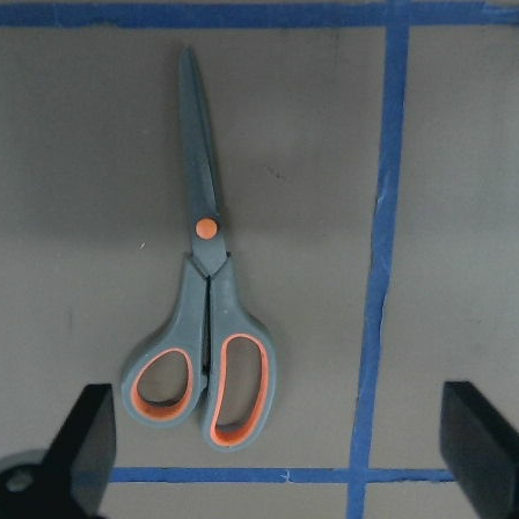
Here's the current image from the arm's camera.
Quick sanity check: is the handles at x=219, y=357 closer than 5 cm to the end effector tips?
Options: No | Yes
No

